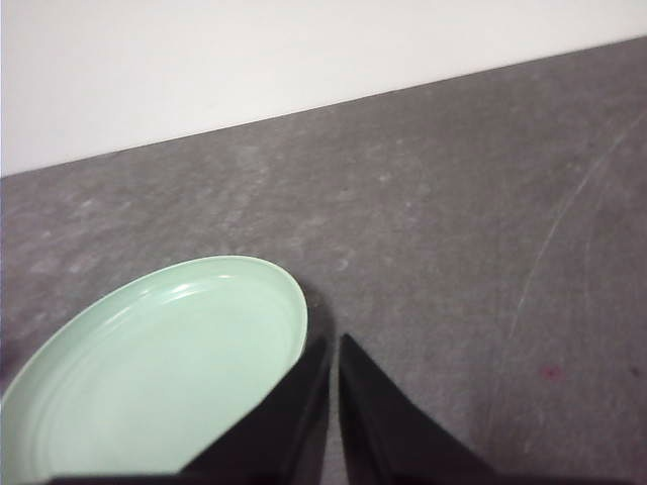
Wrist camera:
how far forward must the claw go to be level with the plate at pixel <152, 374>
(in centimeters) 14.6 cm
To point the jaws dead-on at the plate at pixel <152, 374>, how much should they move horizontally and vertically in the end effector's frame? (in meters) left by 0.119 m, down by 0.119 m
